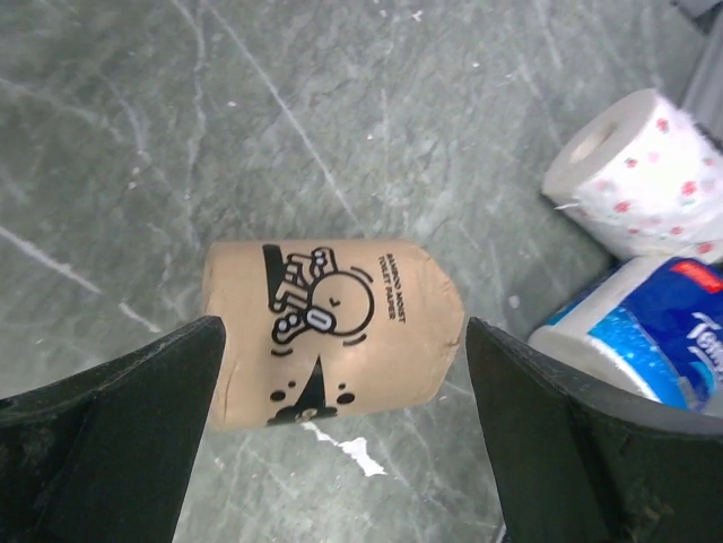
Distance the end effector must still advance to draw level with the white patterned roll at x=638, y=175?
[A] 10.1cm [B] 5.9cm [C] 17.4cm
C

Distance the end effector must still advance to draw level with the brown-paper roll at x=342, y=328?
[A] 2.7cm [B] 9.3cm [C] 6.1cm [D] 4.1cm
D

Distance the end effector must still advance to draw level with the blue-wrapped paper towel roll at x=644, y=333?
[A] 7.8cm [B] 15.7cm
A

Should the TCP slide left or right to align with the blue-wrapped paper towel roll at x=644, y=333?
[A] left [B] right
B

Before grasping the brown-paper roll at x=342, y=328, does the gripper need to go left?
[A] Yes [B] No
A

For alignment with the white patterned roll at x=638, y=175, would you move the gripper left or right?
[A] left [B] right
B

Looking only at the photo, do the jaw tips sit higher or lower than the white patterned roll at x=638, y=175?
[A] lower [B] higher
A

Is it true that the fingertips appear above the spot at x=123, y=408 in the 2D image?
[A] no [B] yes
B

